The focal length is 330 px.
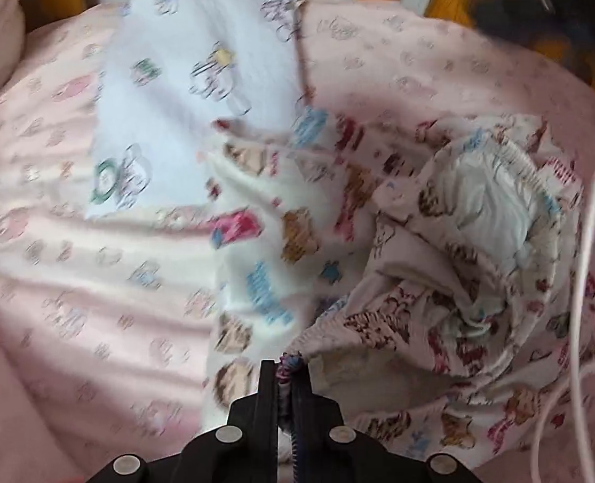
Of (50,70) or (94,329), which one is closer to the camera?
(94,329)

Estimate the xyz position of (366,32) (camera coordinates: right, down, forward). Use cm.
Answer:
(7.3, -21.8, 28.5)

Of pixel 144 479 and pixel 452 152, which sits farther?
pixel 452 152

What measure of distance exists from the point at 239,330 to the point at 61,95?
28.4 centimetres

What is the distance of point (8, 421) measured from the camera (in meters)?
0.129

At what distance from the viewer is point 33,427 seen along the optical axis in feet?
0.470

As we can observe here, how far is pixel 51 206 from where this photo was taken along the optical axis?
0.692ft

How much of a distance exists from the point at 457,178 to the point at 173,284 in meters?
0.192

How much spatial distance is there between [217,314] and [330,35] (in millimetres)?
274

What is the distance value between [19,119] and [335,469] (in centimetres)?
38.2

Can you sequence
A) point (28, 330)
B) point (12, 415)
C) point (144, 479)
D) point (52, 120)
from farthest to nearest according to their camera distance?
point (52, 120)
point (28, 330)
point (12, 415)
point (144, 479)

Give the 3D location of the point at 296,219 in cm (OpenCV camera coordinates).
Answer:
(0.0, -1.3, 18.8)

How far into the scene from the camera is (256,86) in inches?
8.31

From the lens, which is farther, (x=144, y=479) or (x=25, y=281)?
(x=25, y=281)

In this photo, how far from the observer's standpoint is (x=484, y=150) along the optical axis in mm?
170

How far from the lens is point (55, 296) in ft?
0.628

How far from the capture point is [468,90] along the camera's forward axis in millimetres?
288

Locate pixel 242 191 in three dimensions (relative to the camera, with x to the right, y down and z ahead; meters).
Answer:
(-0.032, -0.029, 0.188)

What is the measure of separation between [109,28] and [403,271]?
0.368m

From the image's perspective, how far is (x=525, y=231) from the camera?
6.50 inches

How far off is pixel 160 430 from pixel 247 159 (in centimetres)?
18.0

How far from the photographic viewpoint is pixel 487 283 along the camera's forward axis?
0.160 metres

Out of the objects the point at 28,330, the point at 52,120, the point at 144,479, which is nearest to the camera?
the point at 144,479
